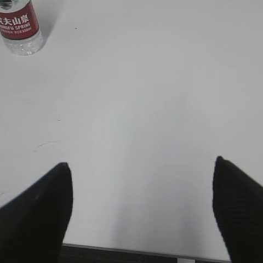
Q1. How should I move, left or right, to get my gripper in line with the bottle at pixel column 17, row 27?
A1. Left.

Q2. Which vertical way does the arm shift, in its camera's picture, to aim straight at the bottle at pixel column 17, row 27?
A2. Up.

